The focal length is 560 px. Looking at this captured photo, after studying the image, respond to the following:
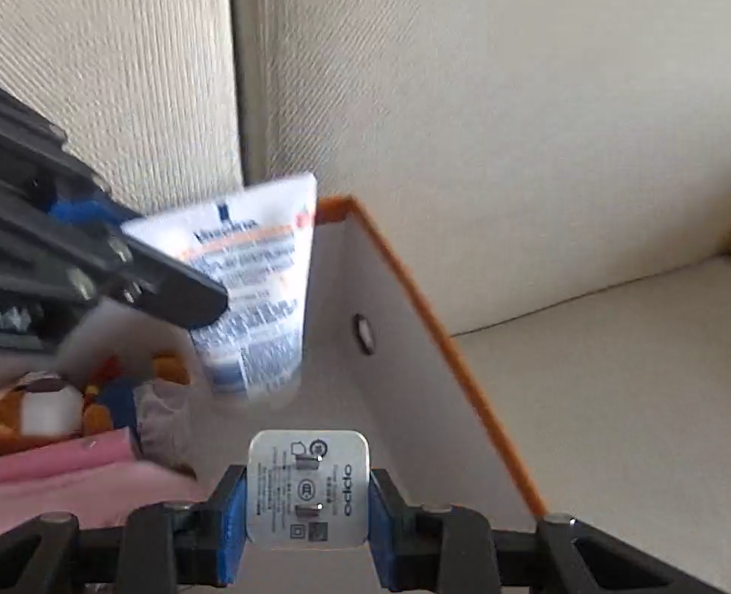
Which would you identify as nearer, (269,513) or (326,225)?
(269,513)

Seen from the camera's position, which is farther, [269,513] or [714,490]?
[714,490]

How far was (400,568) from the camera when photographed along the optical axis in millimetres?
89

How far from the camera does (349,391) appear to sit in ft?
0.992

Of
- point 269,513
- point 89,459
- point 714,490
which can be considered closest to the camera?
point 269,513

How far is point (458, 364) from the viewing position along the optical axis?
20.8cm

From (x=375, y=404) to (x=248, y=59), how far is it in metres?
0.200

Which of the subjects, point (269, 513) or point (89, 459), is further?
point (89, 459)

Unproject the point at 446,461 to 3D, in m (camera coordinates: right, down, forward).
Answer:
(0.035, 0.069, 0.227)

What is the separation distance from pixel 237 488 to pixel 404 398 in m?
0.149

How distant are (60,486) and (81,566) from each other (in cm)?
14.4

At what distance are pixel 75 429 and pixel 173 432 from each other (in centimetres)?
4.5

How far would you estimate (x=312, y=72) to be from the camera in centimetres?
29.5

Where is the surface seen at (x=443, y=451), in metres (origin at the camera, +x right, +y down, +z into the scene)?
(0.034, 0.065, 0.227)

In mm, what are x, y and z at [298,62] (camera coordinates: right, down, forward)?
(-36, -132, 290)

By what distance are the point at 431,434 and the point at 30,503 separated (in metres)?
0.175

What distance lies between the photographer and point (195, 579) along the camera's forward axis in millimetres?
82

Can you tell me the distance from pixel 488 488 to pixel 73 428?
17.6 cm

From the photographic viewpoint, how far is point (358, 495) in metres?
0.119

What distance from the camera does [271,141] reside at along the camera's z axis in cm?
30.7

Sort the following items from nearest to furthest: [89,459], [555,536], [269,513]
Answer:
[555,536]
[269,513]
[89,459]

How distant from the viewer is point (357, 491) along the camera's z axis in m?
0.119

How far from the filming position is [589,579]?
6.5 centimetres
